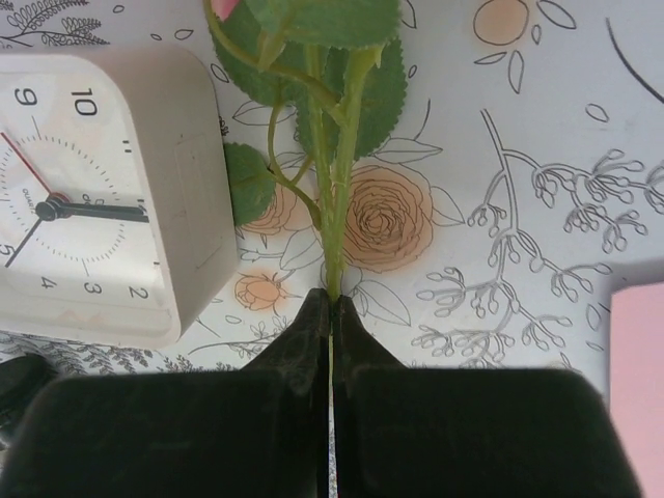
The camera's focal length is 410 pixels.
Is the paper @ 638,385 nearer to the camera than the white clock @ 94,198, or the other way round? Should be the white clock.
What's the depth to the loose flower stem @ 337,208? Roughly 130 mm.
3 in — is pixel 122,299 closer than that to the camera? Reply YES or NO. NO.
